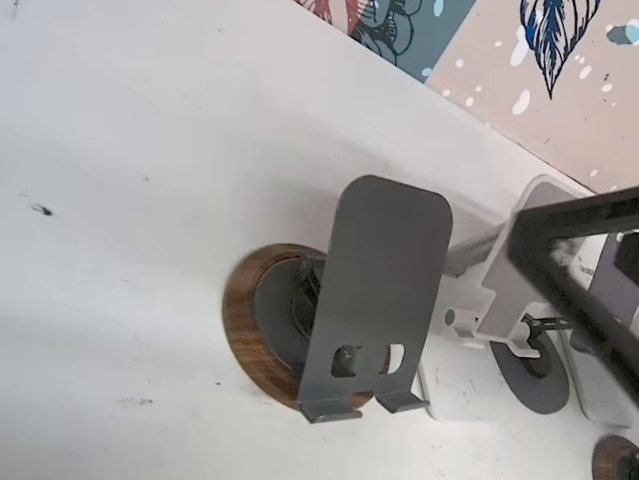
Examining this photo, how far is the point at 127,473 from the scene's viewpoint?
21.4cm

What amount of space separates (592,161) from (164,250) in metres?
0.57

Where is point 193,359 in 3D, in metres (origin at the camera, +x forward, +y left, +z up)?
(0.253, 0.053, -0.051)

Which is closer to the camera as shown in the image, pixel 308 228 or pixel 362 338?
pixel 362 338

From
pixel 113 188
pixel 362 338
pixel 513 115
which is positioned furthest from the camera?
pixel 513 115

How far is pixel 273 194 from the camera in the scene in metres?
0.34

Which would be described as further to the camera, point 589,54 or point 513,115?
point 513,115

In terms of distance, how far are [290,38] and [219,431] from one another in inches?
11.70

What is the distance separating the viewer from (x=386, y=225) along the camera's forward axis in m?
0.23

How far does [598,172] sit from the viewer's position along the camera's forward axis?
26.36 inches

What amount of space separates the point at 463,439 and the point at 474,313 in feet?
0.24

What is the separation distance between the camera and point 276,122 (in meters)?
0.38

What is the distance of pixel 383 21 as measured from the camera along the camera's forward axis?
533 millimetres

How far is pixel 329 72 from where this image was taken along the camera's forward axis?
0.45 meters

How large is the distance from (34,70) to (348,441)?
22.0 centimetres

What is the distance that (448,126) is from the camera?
1.672ft

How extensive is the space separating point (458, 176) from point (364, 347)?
0.877 ft

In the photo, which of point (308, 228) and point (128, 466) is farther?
point (308, 228)

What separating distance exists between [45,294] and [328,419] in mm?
120

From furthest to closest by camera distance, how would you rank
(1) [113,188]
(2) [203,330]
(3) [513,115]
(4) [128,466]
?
(3) [513,115]
(1) [113,188]
(2) [203,330]
(4) [128,466]

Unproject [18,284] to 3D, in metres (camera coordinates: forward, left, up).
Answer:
(0.239, 0.110, -0.019)

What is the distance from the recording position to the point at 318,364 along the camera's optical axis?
0.771 feet

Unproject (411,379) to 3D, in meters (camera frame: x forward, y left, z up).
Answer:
(0.266, -0.046, -0.066)
